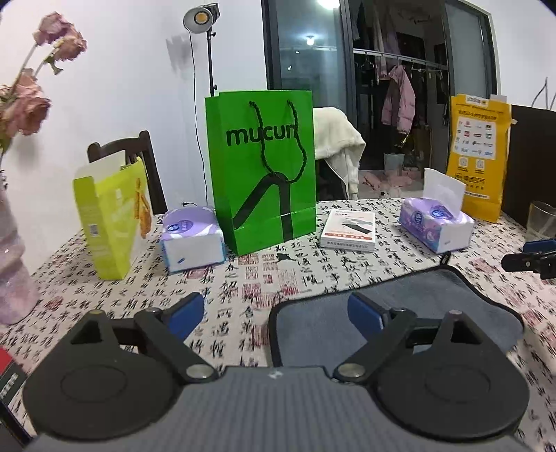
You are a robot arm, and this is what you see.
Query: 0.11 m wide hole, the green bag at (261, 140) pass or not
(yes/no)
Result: No
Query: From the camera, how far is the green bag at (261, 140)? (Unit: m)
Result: 0.386
